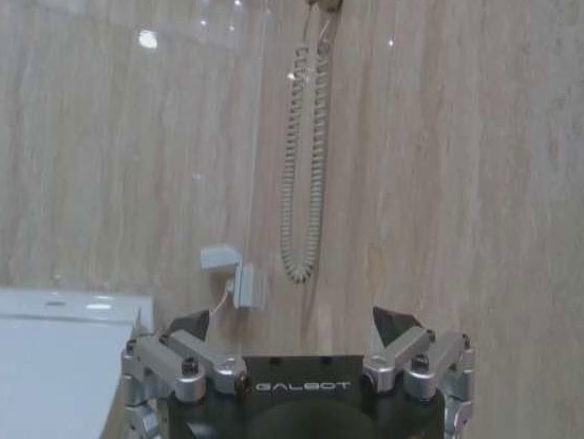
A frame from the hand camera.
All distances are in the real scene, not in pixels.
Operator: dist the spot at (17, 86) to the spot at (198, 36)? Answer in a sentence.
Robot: Between the spot at (17, 86) and the spot at (198, 36), the distance is 54.7 cm.
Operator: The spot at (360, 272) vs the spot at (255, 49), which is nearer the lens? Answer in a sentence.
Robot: Looking at the spot at (360, 272) and the spot at (255, 49), what sits nearer the lens is the spot at (360, 272).
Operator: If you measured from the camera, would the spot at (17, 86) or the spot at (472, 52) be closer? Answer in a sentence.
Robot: Between the spot at (17, 86) and the spot at (472, 52), the one closer to the camera is the spot at (472, 52).
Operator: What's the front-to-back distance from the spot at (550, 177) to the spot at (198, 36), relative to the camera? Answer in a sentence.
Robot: Taking the spot at (550, 177) as the reference, the spot at (198, 36) is farther away by 93.8 cm.
